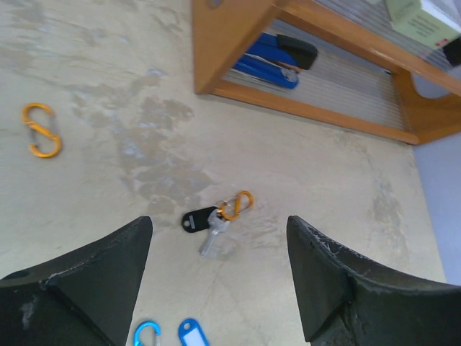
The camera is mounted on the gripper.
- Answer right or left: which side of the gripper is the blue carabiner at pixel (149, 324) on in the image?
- Left
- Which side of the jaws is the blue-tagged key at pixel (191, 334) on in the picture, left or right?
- Left
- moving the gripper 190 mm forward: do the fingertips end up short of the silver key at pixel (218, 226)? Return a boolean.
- False
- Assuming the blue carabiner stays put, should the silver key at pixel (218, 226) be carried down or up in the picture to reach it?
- Down
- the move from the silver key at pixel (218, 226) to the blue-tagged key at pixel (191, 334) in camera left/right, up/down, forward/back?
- 24 mm to the left; 95 mm down; 46 mm back
